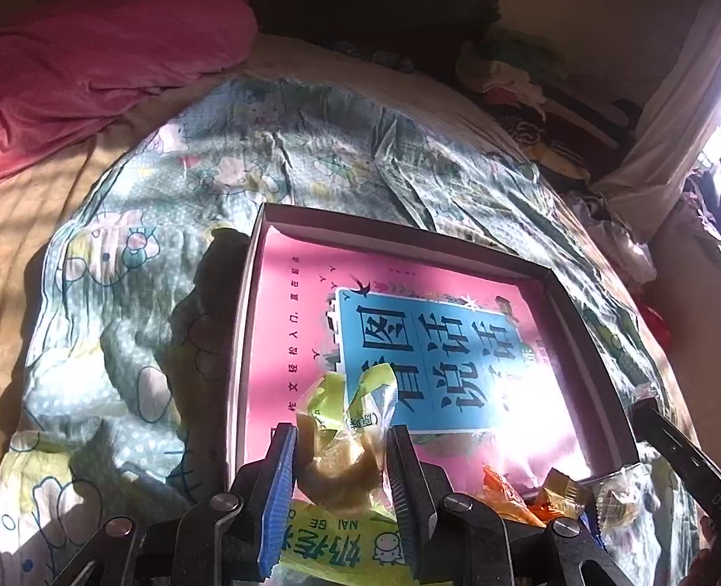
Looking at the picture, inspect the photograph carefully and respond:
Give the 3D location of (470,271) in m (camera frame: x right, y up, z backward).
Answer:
(0.107, 0.023, -0.342)

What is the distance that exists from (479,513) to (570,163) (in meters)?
1.864

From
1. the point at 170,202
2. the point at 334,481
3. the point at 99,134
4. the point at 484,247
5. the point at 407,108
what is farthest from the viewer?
the point at 407,108

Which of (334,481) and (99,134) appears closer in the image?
(334,481)

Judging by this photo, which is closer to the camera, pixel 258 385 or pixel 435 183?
pixel 258 385

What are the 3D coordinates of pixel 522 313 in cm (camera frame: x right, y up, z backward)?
(15.7, -1.6, -32.5)

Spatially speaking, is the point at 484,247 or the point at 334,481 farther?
the point at 484,247

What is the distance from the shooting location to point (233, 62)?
0.722m

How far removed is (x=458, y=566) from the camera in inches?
2.12

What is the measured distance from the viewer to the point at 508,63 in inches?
53.07

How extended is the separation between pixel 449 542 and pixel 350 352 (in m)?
0.174

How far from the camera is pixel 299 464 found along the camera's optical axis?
99mm

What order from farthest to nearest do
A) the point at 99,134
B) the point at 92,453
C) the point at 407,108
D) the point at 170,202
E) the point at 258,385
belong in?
1. the point at 407,108
2. the point at 99,134
3. the point at 170,202
4. the point at 258,385
5. the point at 92,453

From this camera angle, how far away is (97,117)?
37.2 cm

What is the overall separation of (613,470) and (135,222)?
1.458 feet

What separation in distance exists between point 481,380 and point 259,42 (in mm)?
1487

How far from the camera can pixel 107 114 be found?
0.387 m

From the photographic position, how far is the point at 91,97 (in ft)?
1.140

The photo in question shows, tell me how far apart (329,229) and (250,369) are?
0.468 ft

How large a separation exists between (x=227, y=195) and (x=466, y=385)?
25.6 centimetres

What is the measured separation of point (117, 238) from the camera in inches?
8.66

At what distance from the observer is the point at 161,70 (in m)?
0.474

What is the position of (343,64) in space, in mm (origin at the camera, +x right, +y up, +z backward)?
(-52, 859, -1142)
